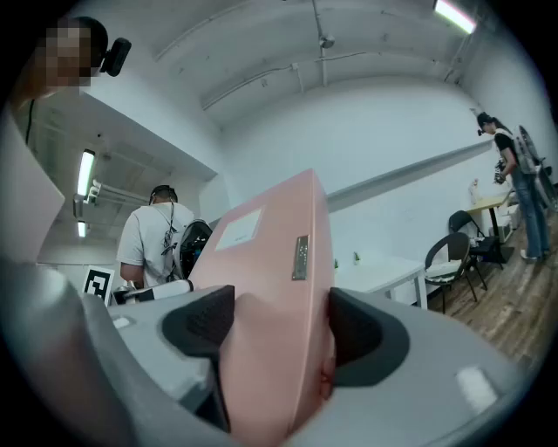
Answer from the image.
Prompt: How far is the surface at (184, 164) from me, looking through this camera (metres)? A rough figure will do.
Response: 1.14

Prompt: Which object, the surface at (343, 202) or the case located at (271, 263), has more distance to the camera?
Response: surface at (343, 202)

Prompt: What's the length of the vector from the case located at (271, 263) to the surface at (178, 166) (metres)? A rough figure will do.
Response: 1.59

Prompt: Which is closest to the camera between the surface at (269, 116) and the surface at (174, 135)?
Response: surface at (174, 135)

Prompt: Tell me which of the surface at (222, 241) and the surface at (383, 133) is more distant from the lens.
Response: surface at (383, 133)

Prompt: Estimate the camera's range to the surface at (178, 166). Answer in metres. A rough figure will do.
Response: 1.12

